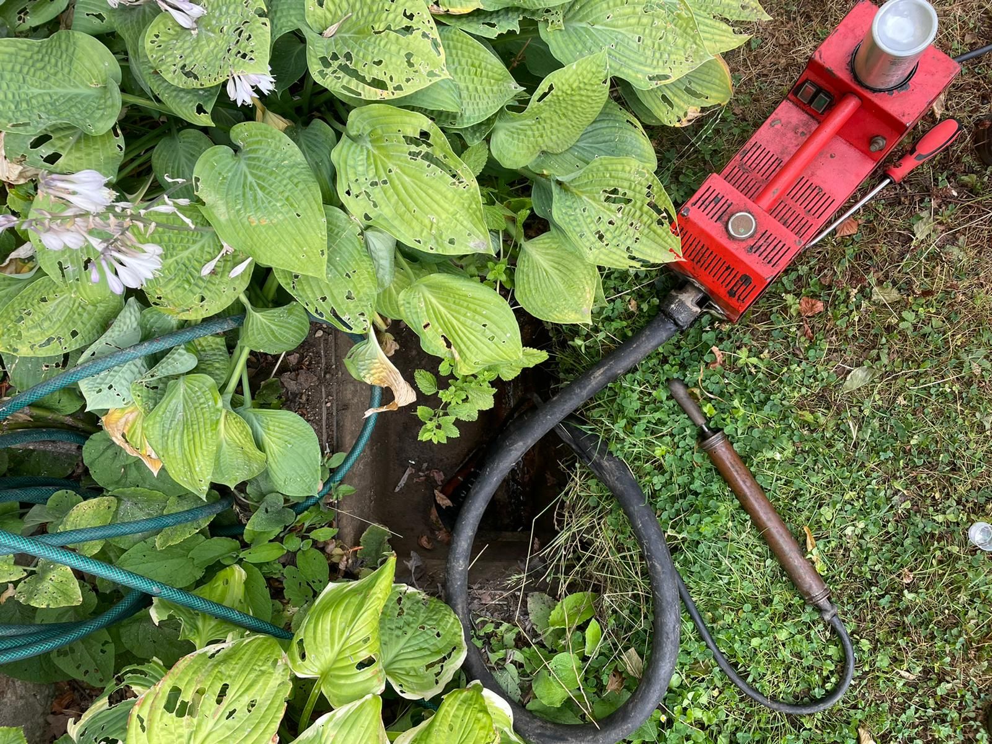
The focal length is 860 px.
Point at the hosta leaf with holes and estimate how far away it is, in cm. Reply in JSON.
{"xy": [265, 198], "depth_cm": 88.7}
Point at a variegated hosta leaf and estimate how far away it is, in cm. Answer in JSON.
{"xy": [409, 181], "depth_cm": 91.6}
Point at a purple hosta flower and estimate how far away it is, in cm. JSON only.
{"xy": [79, 190], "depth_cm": 74.3}
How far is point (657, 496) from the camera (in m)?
1.350
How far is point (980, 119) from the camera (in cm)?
133.2
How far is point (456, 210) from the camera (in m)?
0.916
